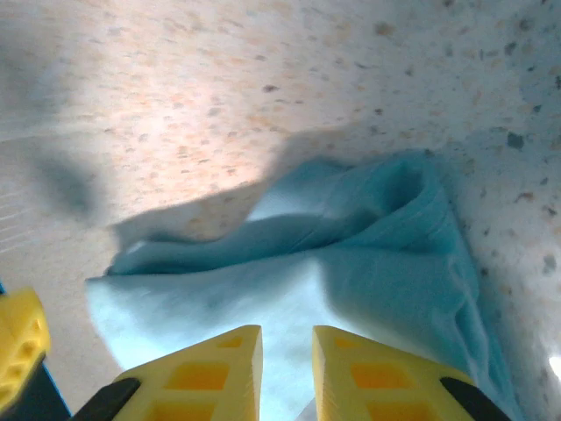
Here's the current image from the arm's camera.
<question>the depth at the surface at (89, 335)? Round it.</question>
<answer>That's 14 in.</answer>
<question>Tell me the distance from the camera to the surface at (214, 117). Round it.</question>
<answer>About 5 in from the camera.</answer>
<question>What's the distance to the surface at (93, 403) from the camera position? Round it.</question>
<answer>About 2 in from the camera.</answer>
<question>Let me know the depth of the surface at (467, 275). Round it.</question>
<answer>Its depth is about 4 in.</answer>
